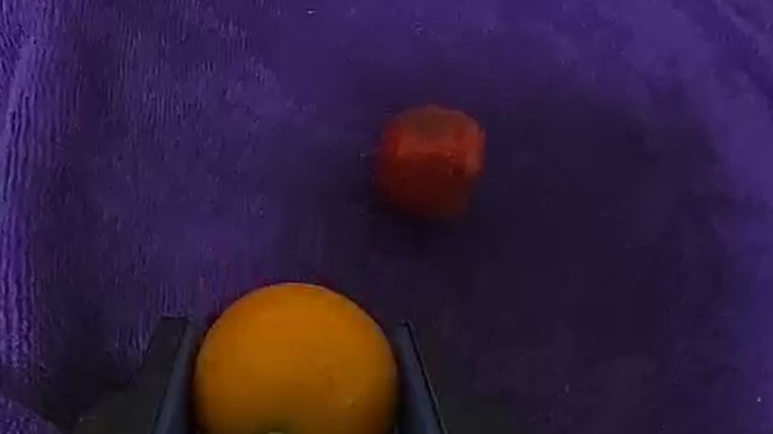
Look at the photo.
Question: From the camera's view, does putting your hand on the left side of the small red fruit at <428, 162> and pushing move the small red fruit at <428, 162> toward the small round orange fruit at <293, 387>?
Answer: No

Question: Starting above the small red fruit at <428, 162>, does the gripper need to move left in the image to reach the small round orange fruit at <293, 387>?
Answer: Yes

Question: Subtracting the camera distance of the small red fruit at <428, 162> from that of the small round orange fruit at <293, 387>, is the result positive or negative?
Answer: Negative

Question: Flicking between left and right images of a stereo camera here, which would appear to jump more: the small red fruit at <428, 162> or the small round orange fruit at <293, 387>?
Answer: The small round orange fruit

